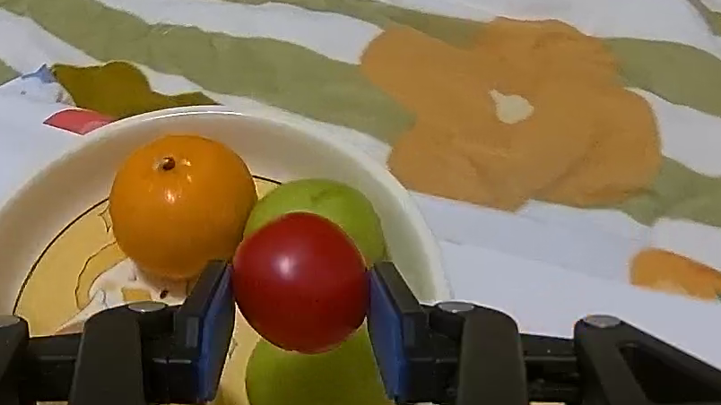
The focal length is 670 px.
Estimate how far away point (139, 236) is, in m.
0.26
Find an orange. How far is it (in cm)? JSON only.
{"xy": [183, 193], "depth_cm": 25.8}
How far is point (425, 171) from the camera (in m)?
0.55
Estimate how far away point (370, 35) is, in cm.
65.7
